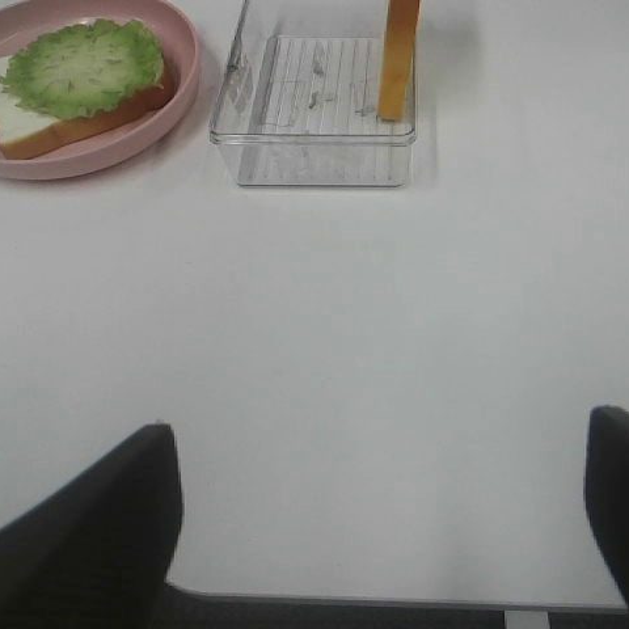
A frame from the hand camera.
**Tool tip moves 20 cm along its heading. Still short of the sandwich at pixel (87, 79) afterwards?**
Yes

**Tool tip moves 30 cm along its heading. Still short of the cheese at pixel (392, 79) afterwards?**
Yes

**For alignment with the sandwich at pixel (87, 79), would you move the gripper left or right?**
Left

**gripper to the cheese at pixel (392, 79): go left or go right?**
Right

